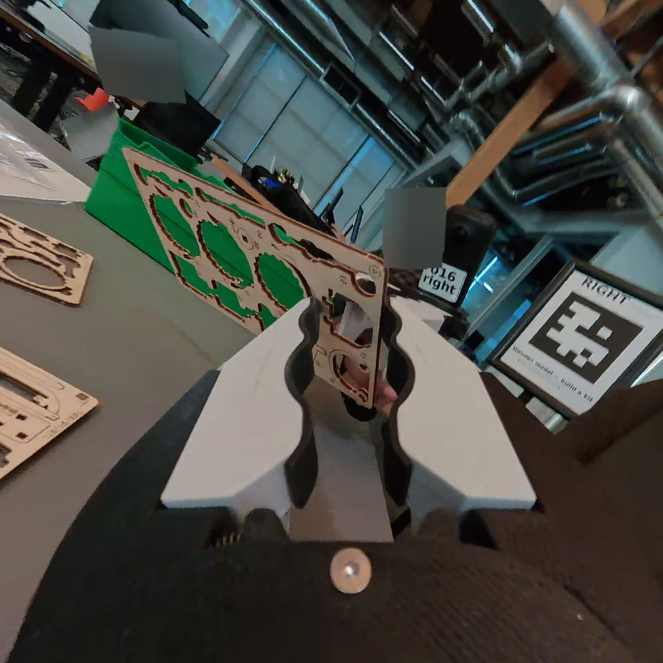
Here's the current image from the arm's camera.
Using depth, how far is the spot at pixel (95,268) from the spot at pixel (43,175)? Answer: About 176 mm apart.
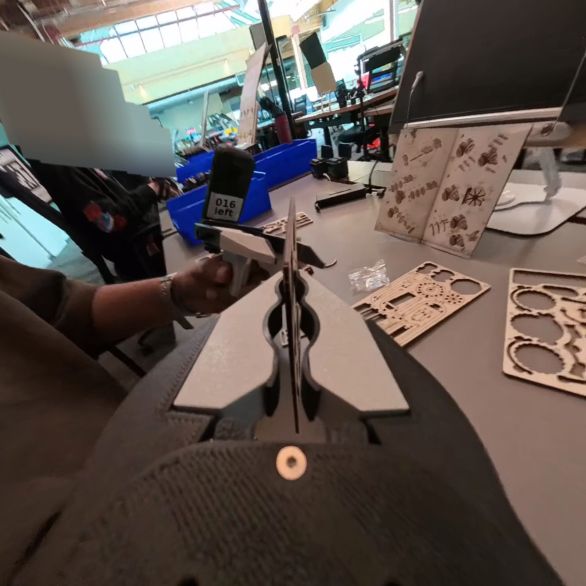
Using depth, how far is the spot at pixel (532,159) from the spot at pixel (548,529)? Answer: About 1071 mm apart.
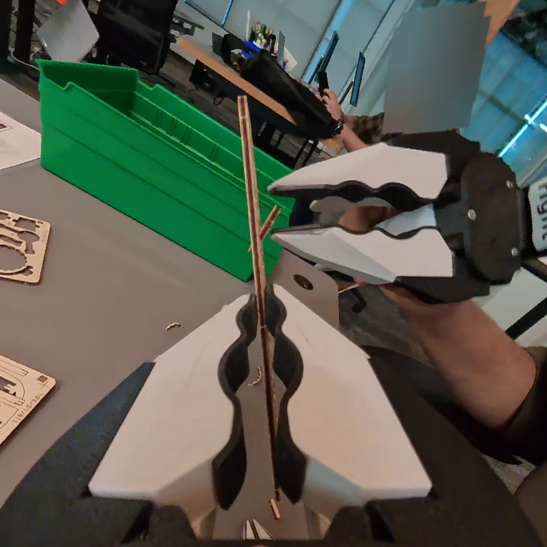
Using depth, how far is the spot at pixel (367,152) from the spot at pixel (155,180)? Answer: About 278 mm apart.
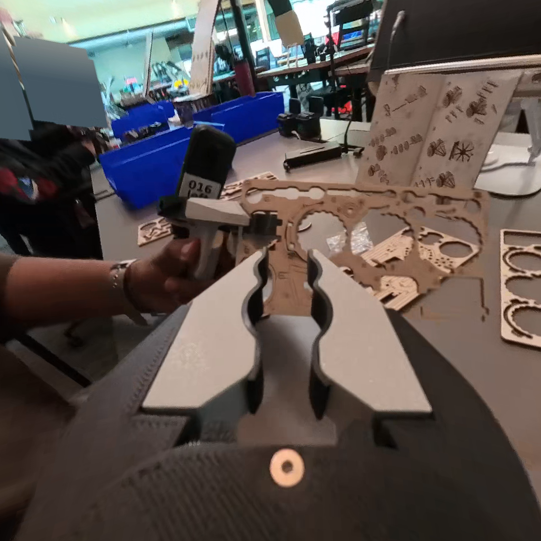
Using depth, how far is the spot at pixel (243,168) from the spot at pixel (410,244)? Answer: About 525 mm apart.
